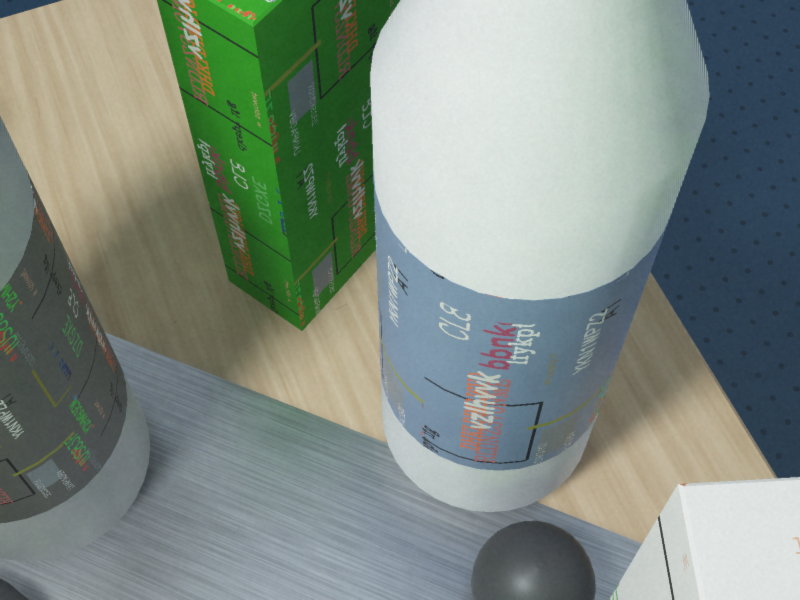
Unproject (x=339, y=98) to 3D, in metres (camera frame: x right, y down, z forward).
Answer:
(-0.019, -0.063, 0.356)

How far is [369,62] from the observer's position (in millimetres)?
360

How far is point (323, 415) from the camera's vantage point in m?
0.421

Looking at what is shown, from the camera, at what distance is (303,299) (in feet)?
1.382

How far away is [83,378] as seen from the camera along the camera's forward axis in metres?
0.329

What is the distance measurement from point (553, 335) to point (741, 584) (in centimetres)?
10.0

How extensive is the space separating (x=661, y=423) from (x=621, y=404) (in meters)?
0.016

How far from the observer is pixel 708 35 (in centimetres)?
130.8

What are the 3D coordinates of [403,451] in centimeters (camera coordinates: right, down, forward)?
(0.1, 5.2, 39.1)

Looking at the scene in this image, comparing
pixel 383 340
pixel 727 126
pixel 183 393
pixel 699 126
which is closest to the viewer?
pixel 699 126

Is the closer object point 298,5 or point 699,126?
point 699,126

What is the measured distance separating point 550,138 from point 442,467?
17.2 centimetres

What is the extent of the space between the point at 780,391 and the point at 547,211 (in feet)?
3.007

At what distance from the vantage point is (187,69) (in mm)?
335

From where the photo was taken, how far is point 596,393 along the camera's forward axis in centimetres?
34.2

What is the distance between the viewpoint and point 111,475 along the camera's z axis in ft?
1.229

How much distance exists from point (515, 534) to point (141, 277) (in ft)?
0.608

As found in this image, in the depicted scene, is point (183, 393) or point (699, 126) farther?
point (183, 393)

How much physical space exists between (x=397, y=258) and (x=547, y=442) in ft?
0.317

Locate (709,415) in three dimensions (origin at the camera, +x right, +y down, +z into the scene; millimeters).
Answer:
(114, 43, 421)

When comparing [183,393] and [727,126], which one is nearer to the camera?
[183,393]

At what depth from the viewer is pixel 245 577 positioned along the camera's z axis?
0.388 metres

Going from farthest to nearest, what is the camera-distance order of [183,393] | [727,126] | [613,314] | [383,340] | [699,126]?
[727,126]
[183,393]
[383,340]
[613,314]
[699,126]
